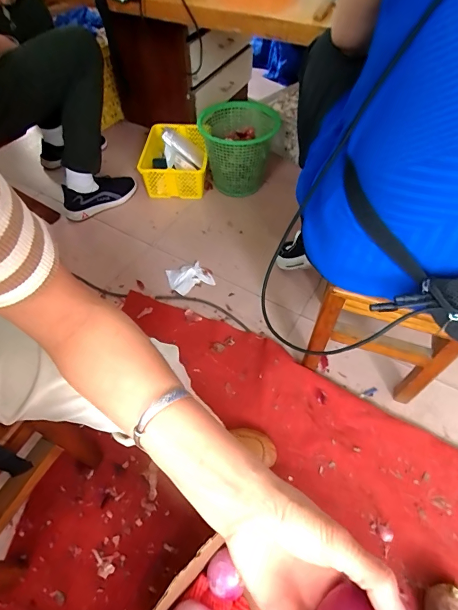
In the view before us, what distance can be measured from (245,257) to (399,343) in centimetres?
50.7

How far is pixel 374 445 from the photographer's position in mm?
734

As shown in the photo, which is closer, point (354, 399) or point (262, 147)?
point (354, 399)

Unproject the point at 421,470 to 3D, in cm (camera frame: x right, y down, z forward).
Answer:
(38.0, 32.8, 70.9)

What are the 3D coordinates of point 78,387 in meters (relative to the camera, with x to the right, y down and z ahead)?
(-0.129, 0.070, 0.306)

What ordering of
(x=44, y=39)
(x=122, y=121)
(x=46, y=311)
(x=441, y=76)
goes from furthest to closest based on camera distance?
(x=122, y=121) → (x=44, y=39) → (x=441, y=76) → (x=46, y=311)

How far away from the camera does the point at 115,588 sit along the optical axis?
0.601m

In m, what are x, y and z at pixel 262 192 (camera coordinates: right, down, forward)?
(0.121, -0.410, 1.306)

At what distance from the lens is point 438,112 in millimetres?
347

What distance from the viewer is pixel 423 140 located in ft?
1.203

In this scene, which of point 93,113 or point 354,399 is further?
point 93,113

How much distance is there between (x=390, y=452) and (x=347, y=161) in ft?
1.902

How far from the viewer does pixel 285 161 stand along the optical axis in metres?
1.360

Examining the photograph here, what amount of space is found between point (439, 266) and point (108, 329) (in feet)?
1.300

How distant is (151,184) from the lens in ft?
3.832

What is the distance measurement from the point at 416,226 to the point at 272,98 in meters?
1.126

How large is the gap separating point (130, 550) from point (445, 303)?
25.47 inches

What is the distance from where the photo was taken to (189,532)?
647 mm

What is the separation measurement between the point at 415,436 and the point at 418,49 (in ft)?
2.207

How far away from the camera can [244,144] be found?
40.97 inches

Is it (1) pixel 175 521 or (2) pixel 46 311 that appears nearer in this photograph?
(2) pixel 46 311

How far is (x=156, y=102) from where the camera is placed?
1389 millimetres

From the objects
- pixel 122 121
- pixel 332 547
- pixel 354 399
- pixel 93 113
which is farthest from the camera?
pixel 122 121
